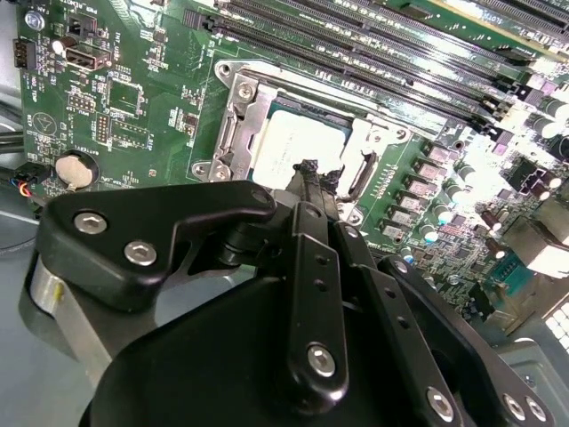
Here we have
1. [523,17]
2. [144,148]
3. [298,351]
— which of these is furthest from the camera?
[144,148]

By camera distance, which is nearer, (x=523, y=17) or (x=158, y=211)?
(x=158, y=211)

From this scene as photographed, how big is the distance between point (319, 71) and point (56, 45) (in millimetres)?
118

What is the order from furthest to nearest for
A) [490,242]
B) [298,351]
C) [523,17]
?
1. [490,242]
2. [523,17]
3. [298,351]

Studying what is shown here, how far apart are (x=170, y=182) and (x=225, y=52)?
8.0 centimetres

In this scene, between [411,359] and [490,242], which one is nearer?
[411,359]

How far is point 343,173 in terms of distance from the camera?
0.618 feet

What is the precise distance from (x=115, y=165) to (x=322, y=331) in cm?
17.2

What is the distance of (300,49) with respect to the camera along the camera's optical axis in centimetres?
16.1

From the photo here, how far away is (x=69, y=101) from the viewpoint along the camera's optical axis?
17.9 cm

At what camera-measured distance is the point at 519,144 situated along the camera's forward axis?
7.23 inches

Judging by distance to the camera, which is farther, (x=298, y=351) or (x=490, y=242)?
(x=490, y=242)

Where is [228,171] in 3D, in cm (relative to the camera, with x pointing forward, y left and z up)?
(19.0, 2.9, 2.2)

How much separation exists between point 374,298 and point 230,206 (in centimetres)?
4.6

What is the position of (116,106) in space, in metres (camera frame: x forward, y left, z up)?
(0.180, 0.086, 0.054)

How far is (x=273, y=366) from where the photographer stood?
0.066 metres

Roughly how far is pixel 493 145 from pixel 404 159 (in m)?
0.047

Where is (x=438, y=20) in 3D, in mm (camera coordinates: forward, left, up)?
(151, -67, 83)

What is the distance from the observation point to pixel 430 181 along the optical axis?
0.196m

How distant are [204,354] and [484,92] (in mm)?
174

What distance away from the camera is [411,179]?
0.192 metres

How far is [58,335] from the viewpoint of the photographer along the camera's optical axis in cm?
7.8

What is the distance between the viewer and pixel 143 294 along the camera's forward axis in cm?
6.9
